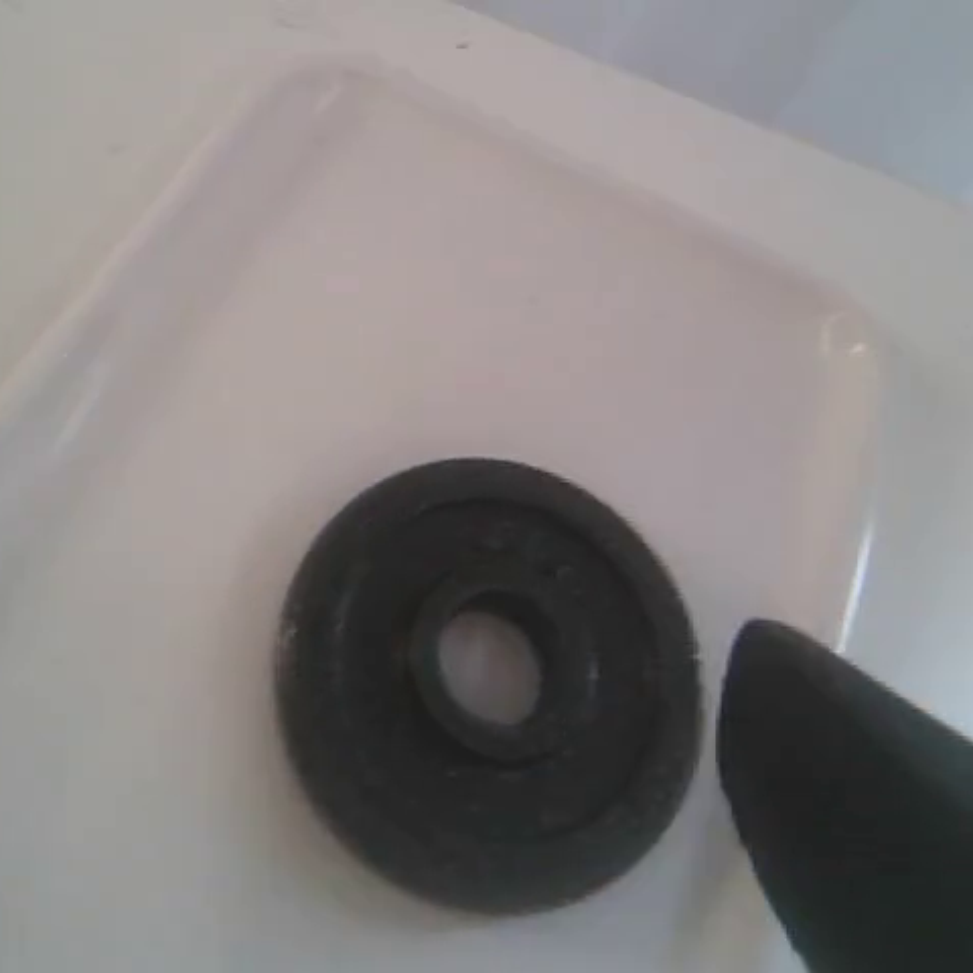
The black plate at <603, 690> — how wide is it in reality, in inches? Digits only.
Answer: 3
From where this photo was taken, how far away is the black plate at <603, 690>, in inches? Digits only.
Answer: 8
